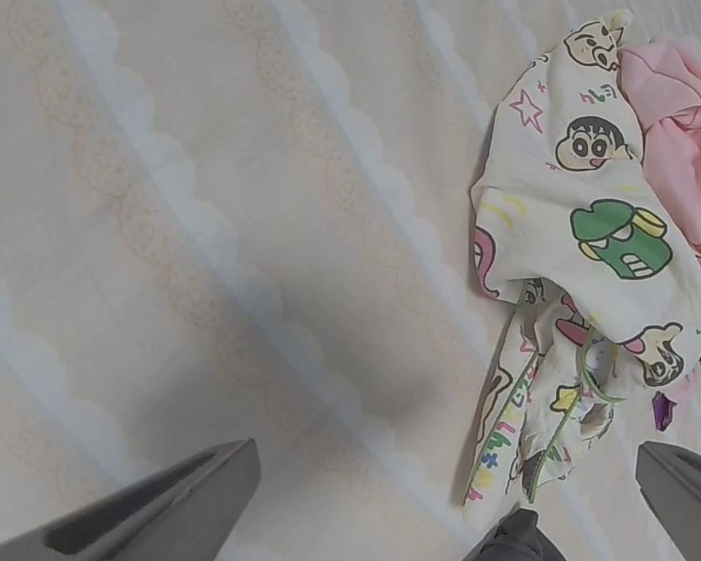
distance from camera to the spot at pixel x=553, y=79 (inches):
8.1
closer one (the spot at pixel x=571, y=137, the spot at pixel x=206, y=223):
spot at pixel x=206, y=223
the spot at pixel x=364, y=41 depth estimate (inches):
6.9
the spot at pixel x=364, y=41 to the spot at pixel x=242, y=21 dist (inches):
2.2
Distance (the spot at pixel x=354, y=316, the spot at pixel x=206, y=223) (inches):
2.8
distance between the spot at pixel x=571, y=137 and the spot at pixel x=290, y=423 (inches):
7.7
viewer distance to the spot at pixel x=354, y=316 (inches):
7.1
